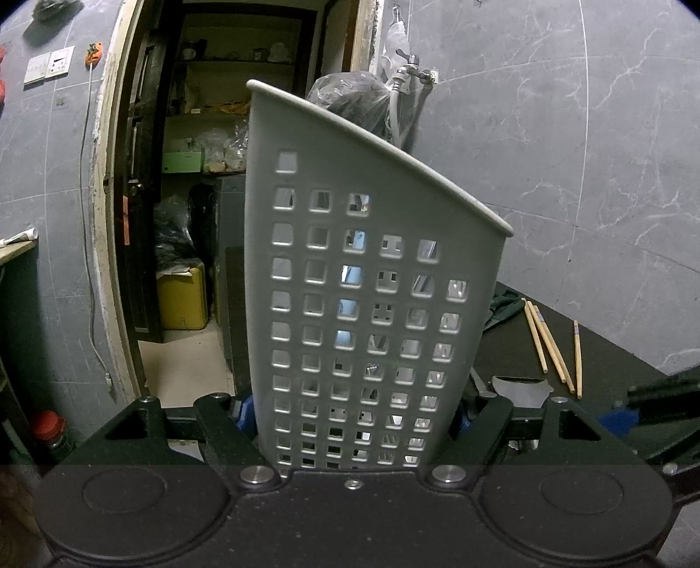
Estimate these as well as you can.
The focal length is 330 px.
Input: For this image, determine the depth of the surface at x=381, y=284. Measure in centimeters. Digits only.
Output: 8.5
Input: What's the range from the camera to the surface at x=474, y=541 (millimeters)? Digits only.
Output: 40
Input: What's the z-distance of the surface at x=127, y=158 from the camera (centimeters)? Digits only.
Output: 117.6
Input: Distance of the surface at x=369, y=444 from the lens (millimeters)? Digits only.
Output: 104
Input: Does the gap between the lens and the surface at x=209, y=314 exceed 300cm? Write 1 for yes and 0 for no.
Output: 0
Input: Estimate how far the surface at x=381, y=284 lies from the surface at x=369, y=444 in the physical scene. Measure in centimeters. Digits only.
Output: 5.7
